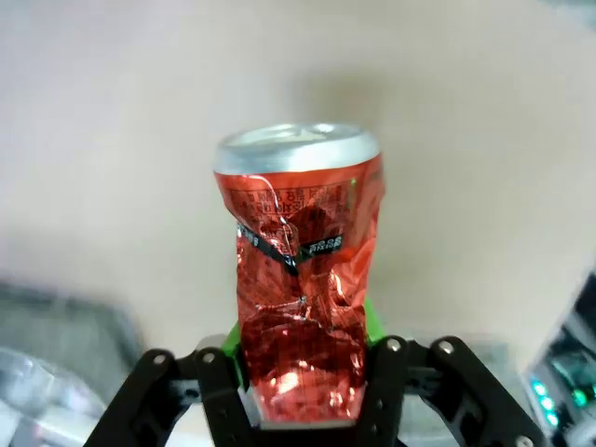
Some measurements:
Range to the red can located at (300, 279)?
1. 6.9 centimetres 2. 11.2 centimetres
2
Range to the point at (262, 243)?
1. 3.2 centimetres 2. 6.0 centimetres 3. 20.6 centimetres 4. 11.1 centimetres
4
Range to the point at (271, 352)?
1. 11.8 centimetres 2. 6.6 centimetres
1
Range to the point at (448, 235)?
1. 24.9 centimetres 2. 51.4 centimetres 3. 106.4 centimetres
1
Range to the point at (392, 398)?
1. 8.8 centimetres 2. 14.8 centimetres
1
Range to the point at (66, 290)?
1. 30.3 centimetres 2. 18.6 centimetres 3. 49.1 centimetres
1
